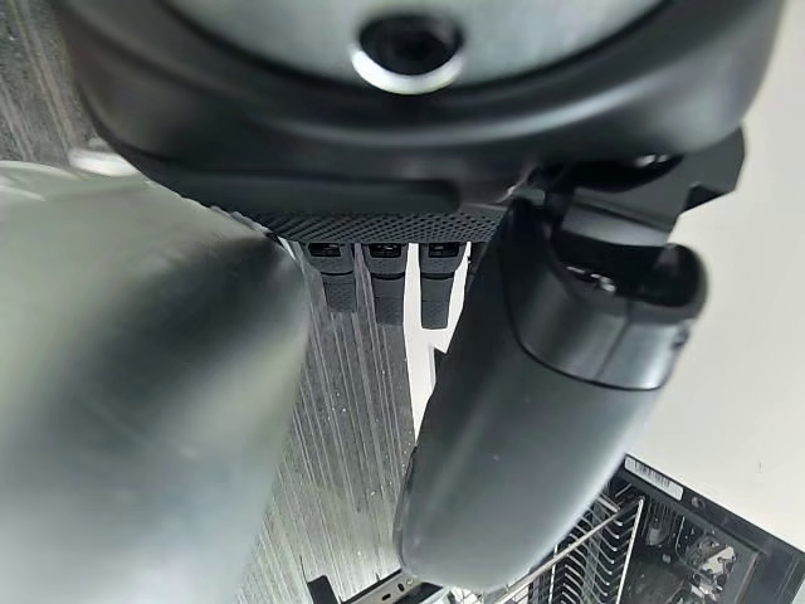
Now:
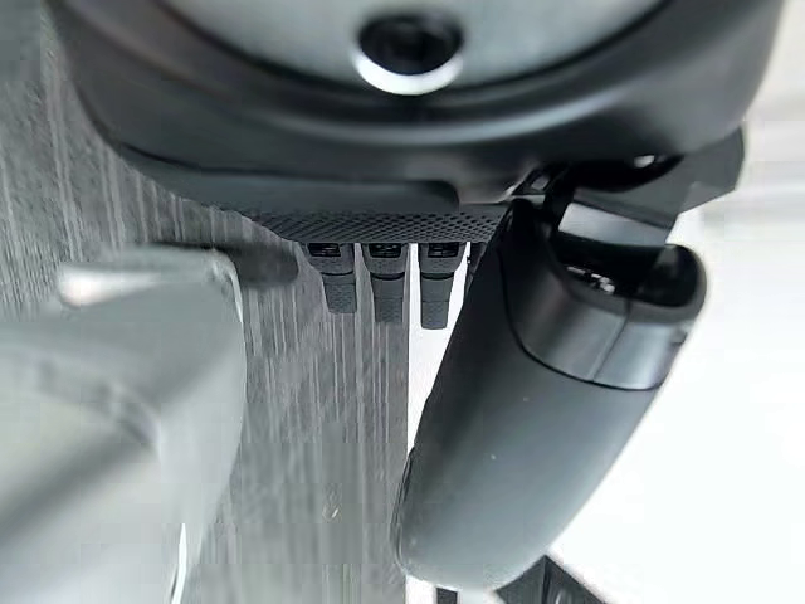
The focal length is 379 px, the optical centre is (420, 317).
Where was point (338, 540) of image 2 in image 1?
[364, 421]
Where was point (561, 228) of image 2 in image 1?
on the gripper
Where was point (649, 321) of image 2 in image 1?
on the gripper
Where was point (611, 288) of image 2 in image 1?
on the gripper
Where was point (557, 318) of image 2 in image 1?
on the gripper
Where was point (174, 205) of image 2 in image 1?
hidden
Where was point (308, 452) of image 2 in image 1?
[321, 345]
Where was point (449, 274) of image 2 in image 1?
on the gripper
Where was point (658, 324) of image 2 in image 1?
on the gripper
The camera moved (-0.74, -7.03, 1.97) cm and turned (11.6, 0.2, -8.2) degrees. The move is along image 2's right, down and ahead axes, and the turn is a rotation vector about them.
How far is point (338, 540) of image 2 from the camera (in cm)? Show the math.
Match in image 1: (364, 421)
Lens distortion: small
Without the rotation = (364, 421) rotated by (-11.6, -0.2, 8.2) degrees = (337, 499)
Shift in y = 499 - 540 = -41 px
Pixels from centre = 499 - 317 = 182 px
Depth = (focal length * move down - pixels from centre * move ahead) / shift = (379 * (-7.03) - 182 * 1.97) / (-41) = (-2664.37 - 358.54) / (-41) = -3022.91 / (-41) = 73.7 cm
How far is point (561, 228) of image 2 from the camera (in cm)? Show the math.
Match in image 1: it moves with the camera, so can't triangulate
Depth: about 5.5 cm
